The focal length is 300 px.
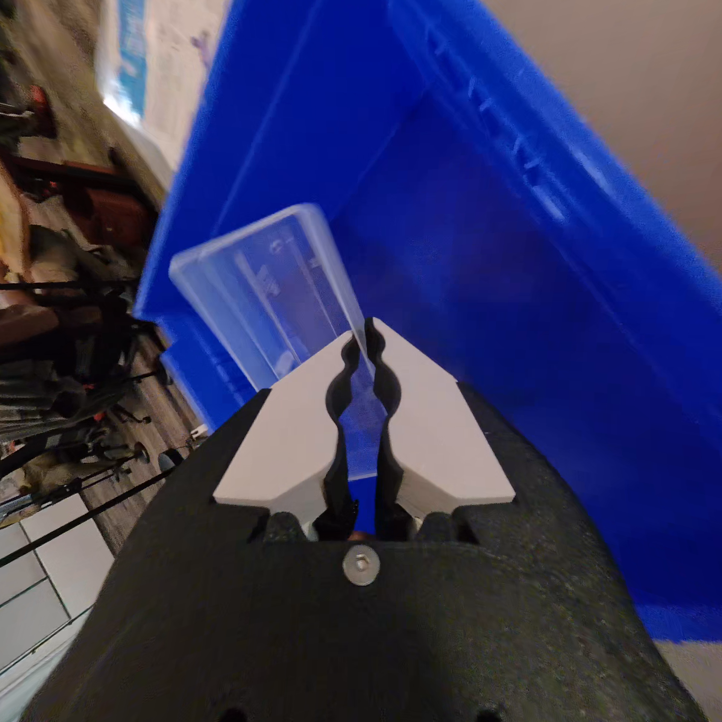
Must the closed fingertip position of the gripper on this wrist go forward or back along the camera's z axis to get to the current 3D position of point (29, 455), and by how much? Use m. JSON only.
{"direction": "forward", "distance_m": 2.085}

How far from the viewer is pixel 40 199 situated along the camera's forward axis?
210.6cm

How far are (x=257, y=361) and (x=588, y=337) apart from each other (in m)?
0.174

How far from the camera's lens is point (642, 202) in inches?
2.48

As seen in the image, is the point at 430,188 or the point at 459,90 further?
the point at 430,188

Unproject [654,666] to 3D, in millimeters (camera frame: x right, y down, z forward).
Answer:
(42, 43, 43)

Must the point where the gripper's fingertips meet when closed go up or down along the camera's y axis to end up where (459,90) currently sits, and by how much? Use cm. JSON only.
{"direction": "up", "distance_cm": 8.2}

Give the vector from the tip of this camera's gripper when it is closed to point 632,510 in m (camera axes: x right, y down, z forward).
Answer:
(0.151, 0.100, 0.016)

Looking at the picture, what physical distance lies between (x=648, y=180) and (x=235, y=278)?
0.188m

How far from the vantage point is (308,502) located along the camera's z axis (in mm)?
69

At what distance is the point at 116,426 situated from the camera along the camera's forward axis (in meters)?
3.310

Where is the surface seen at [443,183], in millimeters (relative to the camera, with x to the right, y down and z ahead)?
(48, -102, 174)

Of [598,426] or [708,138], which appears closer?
[708,138]

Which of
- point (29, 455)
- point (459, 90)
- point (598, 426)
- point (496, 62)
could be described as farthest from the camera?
point (29, 455)

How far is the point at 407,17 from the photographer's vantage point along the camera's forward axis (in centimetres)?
10.5

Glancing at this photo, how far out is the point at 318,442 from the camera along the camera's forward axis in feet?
0.254

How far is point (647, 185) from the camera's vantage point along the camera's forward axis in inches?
5.19

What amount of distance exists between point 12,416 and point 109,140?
1.714 m

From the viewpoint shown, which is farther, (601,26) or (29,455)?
(29,455)

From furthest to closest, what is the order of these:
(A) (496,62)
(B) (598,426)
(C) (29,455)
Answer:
(C) (29,455) → (B) (598,426) → (A) (496,62)

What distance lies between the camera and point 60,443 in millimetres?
2471

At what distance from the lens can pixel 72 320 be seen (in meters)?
1.446

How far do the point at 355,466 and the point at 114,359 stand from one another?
2.114 metres

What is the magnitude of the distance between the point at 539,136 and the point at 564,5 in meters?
0.117

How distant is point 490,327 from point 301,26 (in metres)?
0.160

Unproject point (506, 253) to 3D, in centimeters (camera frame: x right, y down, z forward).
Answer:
(8.0, -5.9, 16.7)

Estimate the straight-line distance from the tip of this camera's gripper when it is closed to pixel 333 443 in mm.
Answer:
85
